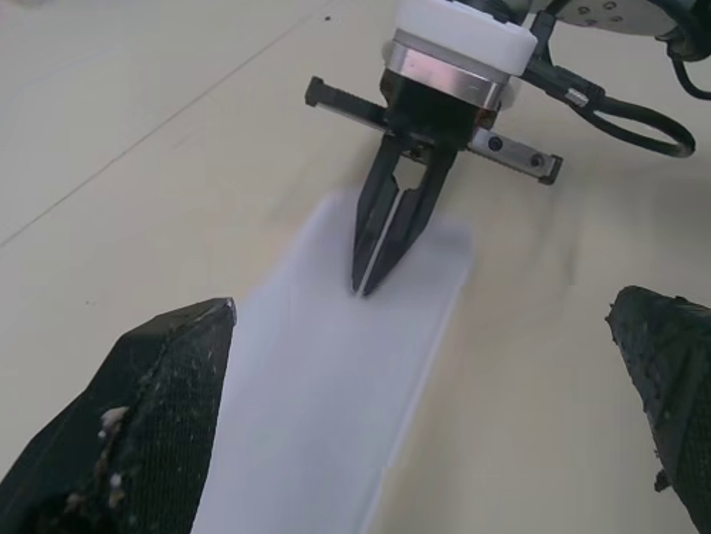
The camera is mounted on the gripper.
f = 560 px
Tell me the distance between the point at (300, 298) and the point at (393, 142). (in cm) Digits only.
9.2
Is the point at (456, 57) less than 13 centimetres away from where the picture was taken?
no
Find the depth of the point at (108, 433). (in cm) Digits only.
6.1
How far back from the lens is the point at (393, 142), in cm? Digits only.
28.0
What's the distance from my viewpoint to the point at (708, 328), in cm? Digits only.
7.4
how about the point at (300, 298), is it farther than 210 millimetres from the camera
yes
